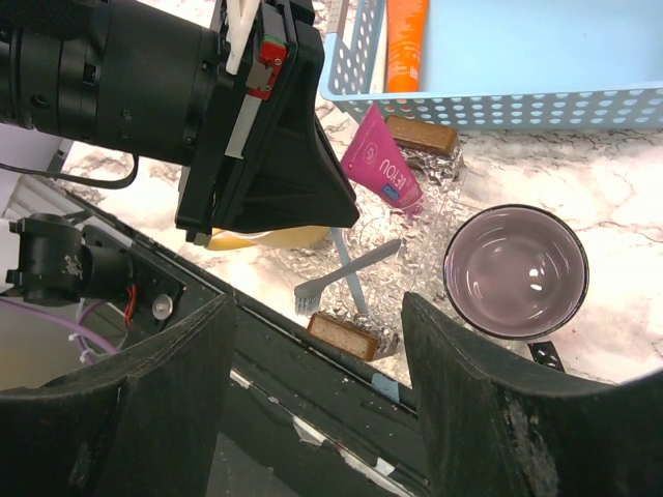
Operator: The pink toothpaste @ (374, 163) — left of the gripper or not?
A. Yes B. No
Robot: B
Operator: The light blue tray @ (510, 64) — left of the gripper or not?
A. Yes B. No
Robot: B
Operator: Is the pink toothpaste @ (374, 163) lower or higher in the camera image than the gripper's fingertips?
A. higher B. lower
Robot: A
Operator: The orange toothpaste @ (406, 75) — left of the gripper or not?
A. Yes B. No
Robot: B
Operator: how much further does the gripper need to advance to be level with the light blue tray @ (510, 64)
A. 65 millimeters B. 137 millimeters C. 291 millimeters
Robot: C
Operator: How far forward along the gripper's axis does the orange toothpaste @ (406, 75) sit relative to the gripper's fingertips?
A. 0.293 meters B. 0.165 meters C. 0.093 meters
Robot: A
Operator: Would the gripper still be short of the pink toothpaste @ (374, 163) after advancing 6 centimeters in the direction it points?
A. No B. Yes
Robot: B
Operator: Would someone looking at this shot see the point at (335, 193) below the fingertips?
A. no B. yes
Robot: A
